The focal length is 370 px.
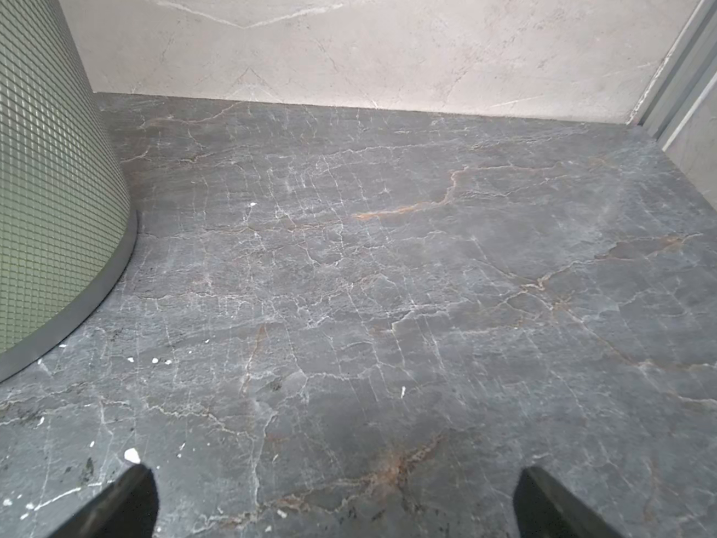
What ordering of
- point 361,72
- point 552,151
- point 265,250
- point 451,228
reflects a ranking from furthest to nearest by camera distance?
point 361,72
point 552,151
point 451,228
point 265,250

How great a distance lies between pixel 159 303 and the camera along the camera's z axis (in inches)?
8.75

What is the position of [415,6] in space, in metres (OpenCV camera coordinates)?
(0.054, -0.238, 0.361)

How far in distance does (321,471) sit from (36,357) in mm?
166

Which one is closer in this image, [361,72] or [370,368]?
[370,368]

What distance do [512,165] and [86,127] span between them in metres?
0.325

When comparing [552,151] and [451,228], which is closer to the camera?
[451,228]

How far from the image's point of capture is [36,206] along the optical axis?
17.3 cm

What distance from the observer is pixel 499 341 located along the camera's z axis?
0.729 ft

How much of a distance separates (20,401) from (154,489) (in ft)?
0.495

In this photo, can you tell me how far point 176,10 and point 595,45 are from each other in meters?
0.421

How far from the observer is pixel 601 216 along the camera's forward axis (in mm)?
303

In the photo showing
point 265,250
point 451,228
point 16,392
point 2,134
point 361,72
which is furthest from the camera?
point 361,72

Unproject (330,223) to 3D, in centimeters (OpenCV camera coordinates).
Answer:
(-2.3, -3.2, 27.7)

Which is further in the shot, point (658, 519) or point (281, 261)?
point (281, 261)

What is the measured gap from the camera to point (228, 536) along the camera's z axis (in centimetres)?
15.1

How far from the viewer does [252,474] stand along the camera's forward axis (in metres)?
0.167

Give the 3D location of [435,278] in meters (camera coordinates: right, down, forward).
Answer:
(0.051, 0.006, 0.250)

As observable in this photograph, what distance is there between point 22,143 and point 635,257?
0.374m

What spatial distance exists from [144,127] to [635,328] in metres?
0.427

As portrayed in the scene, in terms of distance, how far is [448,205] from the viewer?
30.0cm

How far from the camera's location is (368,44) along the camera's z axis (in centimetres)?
38.3

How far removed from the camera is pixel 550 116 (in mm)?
416
